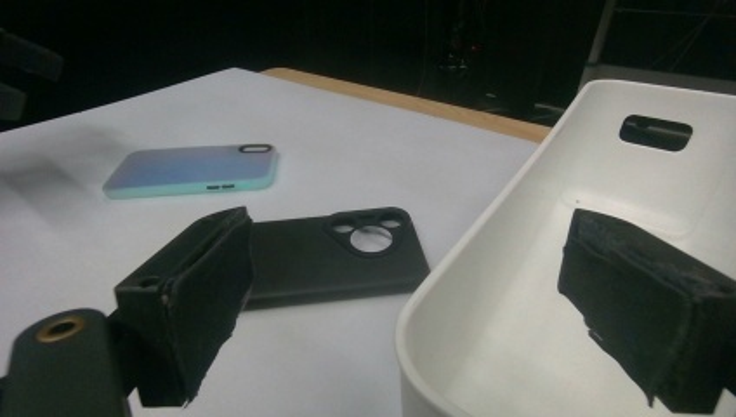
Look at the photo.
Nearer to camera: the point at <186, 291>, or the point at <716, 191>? point at <186, 291>
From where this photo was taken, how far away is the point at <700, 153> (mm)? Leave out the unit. 247
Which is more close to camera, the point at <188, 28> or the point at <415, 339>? point at <415, 339>
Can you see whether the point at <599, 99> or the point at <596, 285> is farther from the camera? point at <599, 99>
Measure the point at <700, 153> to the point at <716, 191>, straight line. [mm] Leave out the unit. 27
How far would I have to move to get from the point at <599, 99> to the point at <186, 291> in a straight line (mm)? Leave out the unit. 291
